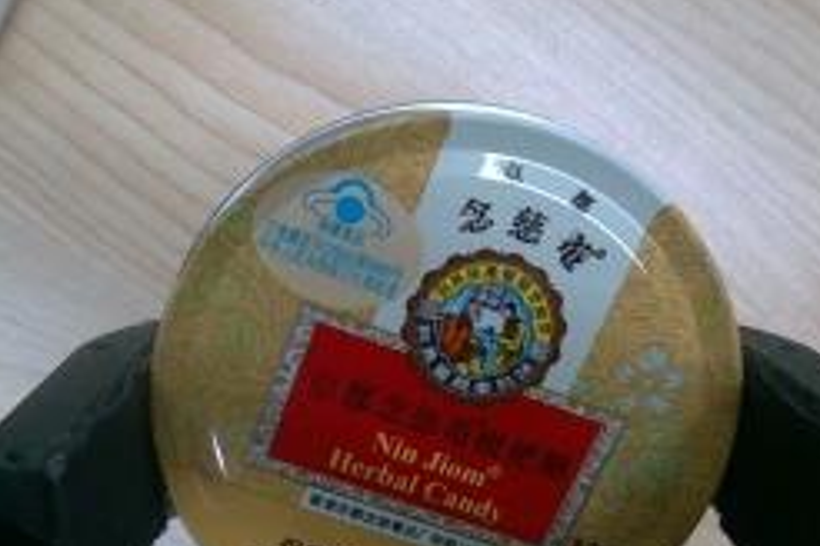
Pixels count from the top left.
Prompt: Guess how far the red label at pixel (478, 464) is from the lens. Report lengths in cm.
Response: Roughly 7.5 cm.

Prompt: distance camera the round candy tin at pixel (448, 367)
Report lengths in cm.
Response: Roughly 7.2 cm.

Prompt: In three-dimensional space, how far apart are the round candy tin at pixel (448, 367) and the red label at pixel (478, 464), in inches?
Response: Roughly 0.4 in.

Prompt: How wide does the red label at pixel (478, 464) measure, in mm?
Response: Roughly 12 mm.

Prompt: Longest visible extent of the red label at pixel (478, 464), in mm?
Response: Roughly 31 mm.

